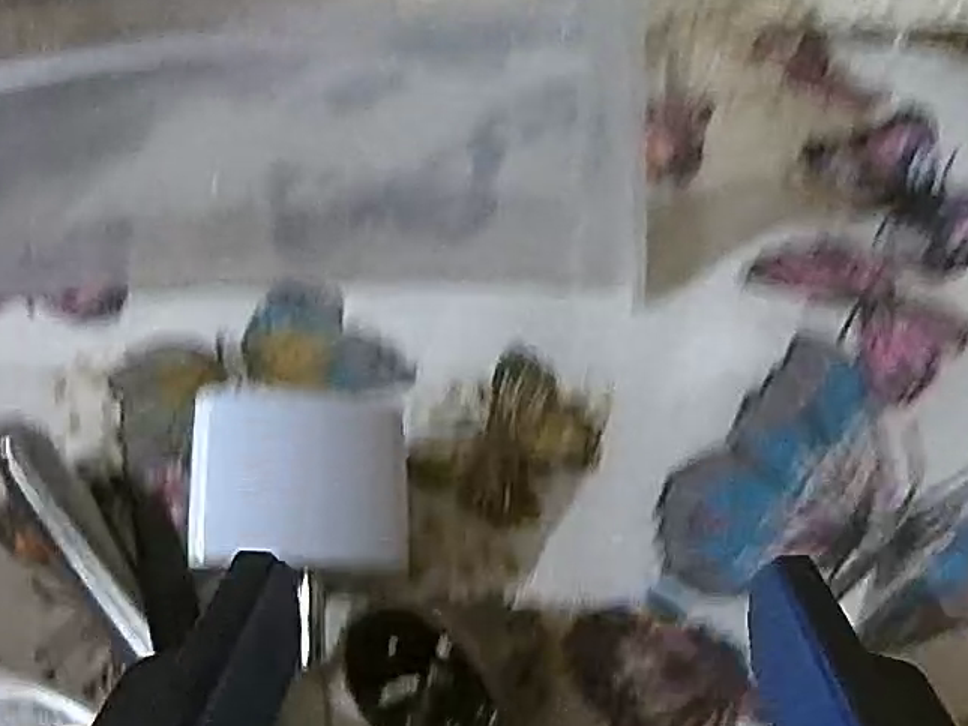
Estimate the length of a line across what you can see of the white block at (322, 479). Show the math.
Physical size ≈ 3.6 cm
Endpoints: (187, 475), (406, 482)
Apparent size = √((406 − 187)² + (482 − 475)²) = 219 px
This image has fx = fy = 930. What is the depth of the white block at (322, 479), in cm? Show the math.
Depth = focal length × physical size ÷ apparent size = 930 × 3.6 ÷ 219 = 15.3 cm
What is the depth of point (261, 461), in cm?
14.3
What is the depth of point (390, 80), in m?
0.19
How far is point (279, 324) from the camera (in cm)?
22.8
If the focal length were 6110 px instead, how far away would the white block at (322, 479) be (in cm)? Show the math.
Depth = focal length × physical size ÷ apparent size = 6110 × 3.6 ÷ 219 = 100.4 cm
